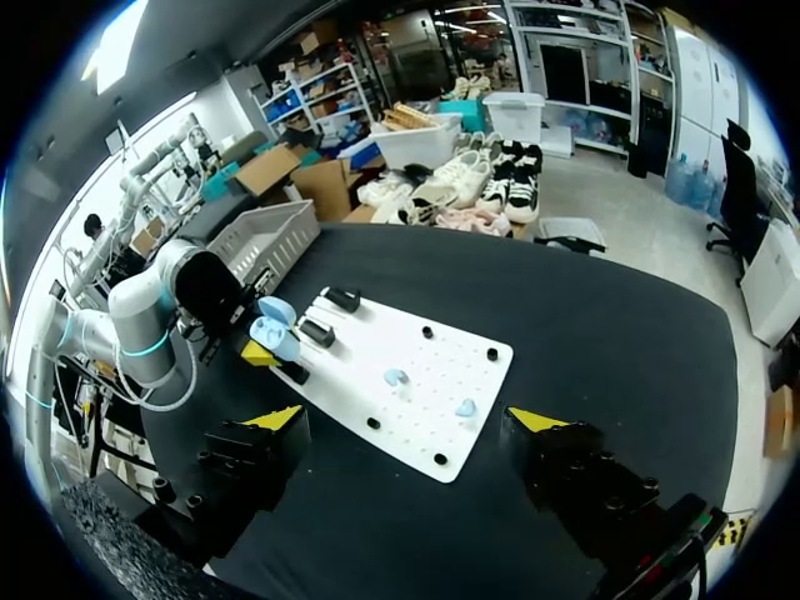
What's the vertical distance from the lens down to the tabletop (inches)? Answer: ~10.6 in
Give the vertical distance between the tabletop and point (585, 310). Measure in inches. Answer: ~0.0 in
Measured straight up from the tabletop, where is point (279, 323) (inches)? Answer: ~5.2 in
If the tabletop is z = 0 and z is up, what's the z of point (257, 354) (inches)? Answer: ~4.8 in
